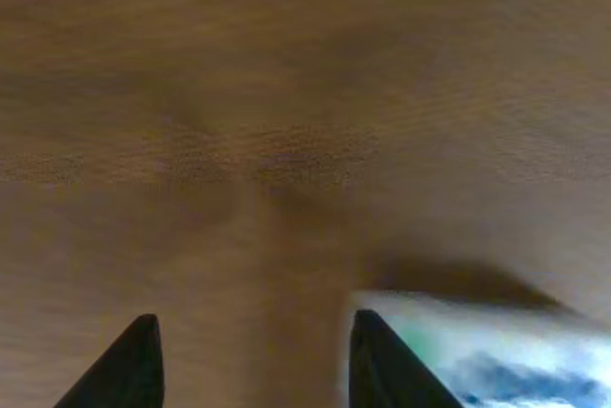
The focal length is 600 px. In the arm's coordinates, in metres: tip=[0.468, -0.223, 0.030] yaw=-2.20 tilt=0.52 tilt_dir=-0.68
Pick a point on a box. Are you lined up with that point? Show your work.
Box: at (538, 381)
Where the gripper would land: (251, 299)
Offset right in the picture ≈ 0.063 m
Offset up in the picture ≈ -0.019 m
Picture right, in the arm's axes = (cos(yaw), sin(yaw)) = (cos(-2.20), sin(-2.20)) = (-0.589, -0.808)
Picture up, in the arm's axes = (-sin(yaw), cos(yaw)) = (0.808, -0.589)
Move = offset right × picture right + offset up × picture up = 0.063 × (-0.589, -0.808) + (-0.019) × (0.808, -0.589) = (-0.052, -0.040) m
Goal = tip + move = (0.468, -0.223) + (-0.052, -0.040) = (0.416, -0.263) m
Distance to move = √((-0.052)² + (-0.040)²) = 0.066 m
Lined up (within 0.02 m)? 0.066 ≥ 0.02, so no
